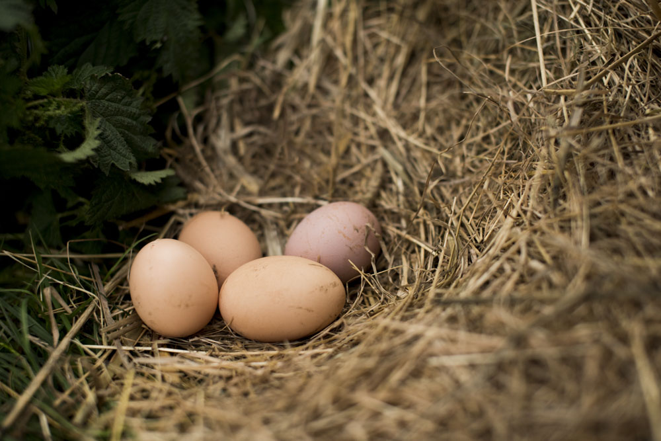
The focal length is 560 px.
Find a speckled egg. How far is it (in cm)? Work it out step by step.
Location: (337, 238)
Edges: (287, 241), (380, 233)
Apparent span = sqrt((380 - 287)^2 + (241 - 233)^2) = 93 px
Actual span ≈ 5.0 cm
Distance = focal length * actual span / apparent span = 560 * 5.0 / 93 = 30.1 cm
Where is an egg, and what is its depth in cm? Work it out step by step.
Location: (281, 298)
Edges: (219, 303), (344, 293)
Apparent span = sqrt((344 - 219)^2 + (303 - 293)^2) = 125 px
Actual span ≈ 6.1 cm
Distance = focal length * actual span / apparent span = 560 * 6.1 / 125 = 27.3 cm
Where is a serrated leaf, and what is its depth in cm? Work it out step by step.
Location: (127, 197)
Edges: (90, 203), (181, 188)
Apparent span = sqrt((181 - 90)^2 + (203 - 188)^2) = 92 px
Actual span ≈ 5.0 cm
Distance = focal length * actual span / apparent span = 560 * 5.0 / 92 = 30.4 cm
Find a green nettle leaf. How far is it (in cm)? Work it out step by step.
Location: (118, 123)
Edges: (106, 75), (130, 169)
Apparent span = sqrt((130 - 106)^2 + (169 - 75)^2) = 97 px
Actual span ≈ 5.0 cm
Distance = focal length * actual span / apparent span = 560 * 5.0 / 97 = 28.9 cm
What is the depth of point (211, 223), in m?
0.309
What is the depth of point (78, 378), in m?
0.249
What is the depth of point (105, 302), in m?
0.286
